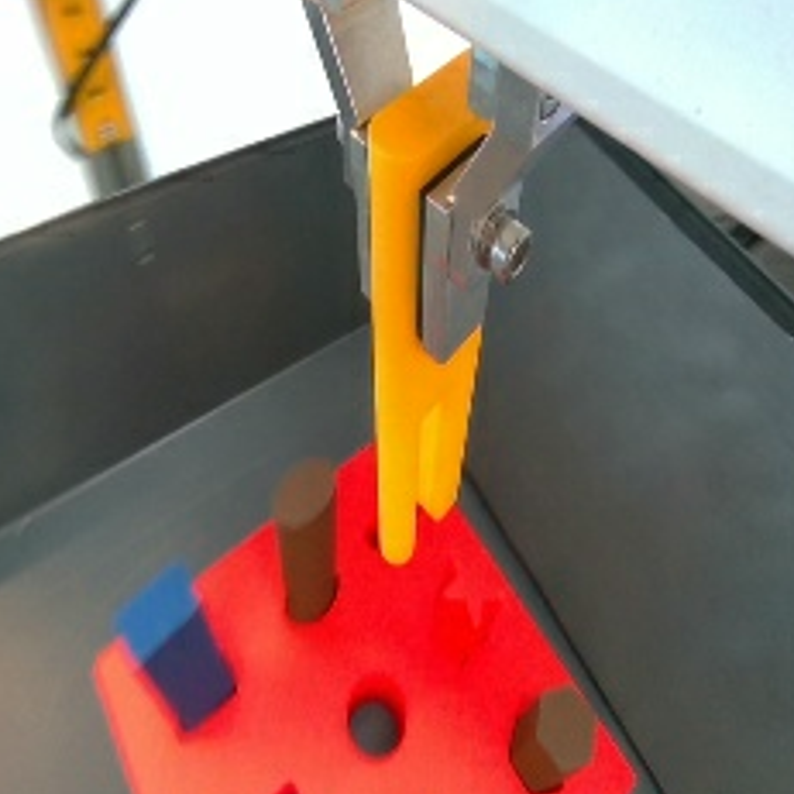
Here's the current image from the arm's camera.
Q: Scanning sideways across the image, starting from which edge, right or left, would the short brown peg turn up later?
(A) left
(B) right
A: A
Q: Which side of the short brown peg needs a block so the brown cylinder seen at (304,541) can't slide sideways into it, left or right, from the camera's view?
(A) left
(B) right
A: A
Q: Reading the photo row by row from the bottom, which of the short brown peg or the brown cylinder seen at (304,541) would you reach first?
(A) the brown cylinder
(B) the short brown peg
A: B
